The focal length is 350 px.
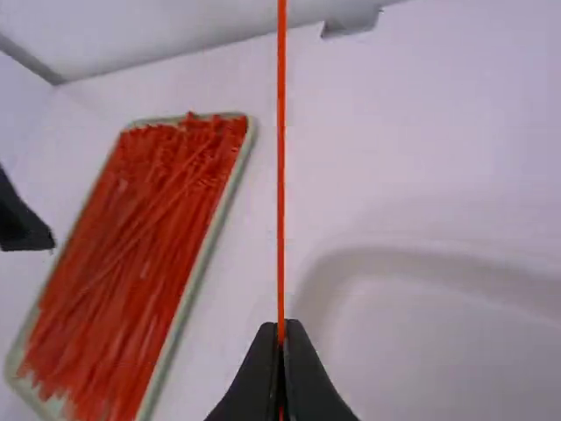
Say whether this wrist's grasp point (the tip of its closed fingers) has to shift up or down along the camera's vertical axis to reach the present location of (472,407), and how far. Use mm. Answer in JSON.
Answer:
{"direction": "down", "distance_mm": 75}

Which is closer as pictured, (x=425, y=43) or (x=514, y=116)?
(x=514, y=116)

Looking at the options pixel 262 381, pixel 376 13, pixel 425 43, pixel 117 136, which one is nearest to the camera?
pixel 262 381

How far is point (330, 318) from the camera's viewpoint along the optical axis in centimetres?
25.2

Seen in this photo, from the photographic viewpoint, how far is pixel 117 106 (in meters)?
0.592

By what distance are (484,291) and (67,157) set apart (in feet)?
2.186

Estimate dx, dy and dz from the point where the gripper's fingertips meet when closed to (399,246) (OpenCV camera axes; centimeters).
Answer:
(7.5, -1.4, 12.5)

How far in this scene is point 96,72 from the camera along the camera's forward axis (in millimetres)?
727

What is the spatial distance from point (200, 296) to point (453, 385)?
22.2 centimetres

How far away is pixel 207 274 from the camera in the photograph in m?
0.336

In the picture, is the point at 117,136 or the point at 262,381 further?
the point at 117,136

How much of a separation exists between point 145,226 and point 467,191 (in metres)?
0.319

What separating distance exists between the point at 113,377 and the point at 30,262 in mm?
304

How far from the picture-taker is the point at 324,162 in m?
0.320

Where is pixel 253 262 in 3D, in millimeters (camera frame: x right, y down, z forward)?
(-25, 44, 314)

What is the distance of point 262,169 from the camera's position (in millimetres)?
357

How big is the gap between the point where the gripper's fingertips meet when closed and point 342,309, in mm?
168

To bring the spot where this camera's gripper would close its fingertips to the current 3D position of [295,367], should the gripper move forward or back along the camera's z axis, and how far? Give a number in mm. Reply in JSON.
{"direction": "back", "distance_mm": 28}

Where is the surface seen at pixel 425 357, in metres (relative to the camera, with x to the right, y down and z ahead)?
(0.091, 0.090, 0.215)

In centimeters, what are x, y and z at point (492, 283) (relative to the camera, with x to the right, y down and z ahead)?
(12.7, 4.2, 20.6)

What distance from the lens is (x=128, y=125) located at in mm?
521

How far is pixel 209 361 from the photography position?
29.5 centimetres

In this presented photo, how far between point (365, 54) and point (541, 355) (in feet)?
0.973

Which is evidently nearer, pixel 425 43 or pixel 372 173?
pixel 372 173

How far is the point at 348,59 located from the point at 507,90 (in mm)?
158

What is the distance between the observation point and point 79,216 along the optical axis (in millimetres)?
483

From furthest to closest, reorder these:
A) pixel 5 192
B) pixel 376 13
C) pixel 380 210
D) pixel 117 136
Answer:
pixel 117 136 > pixel 376 13 > pixel 380 210 > pixel 5 192
